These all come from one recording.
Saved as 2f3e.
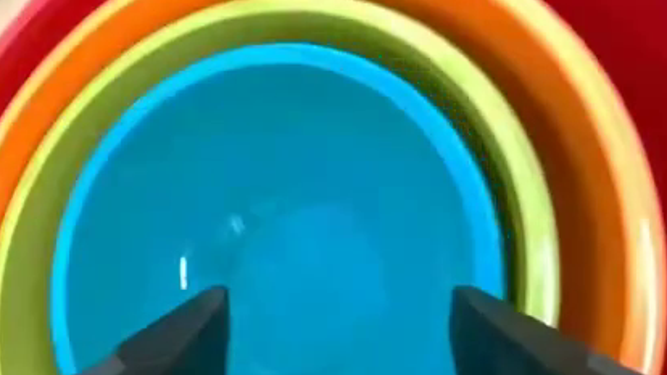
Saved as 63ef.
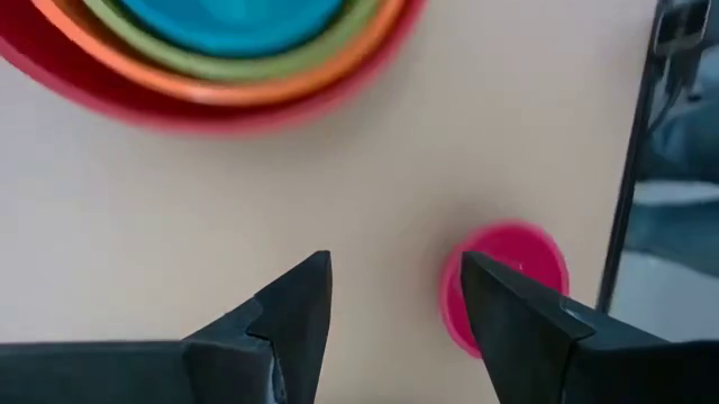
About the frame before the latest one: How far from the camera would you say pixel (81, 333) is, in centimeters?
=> 17.8 centimeters
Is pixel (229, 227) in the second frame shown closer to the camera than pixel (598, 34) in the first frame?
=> no
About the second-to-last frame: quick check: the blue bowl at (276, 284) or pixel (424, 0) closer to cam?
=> pixel (424, 0)
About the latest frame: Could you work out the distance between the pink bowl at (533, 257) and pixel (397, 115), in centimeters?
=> 17.3 centimeters
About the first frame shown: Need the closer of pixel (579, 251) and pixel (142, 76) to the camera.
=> pixel (579, 251)
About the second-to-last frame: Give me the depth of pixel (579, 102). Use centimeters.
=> 14.1 centimeters
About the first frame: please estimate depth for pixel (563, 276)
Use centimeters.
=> 13.6 centimeters
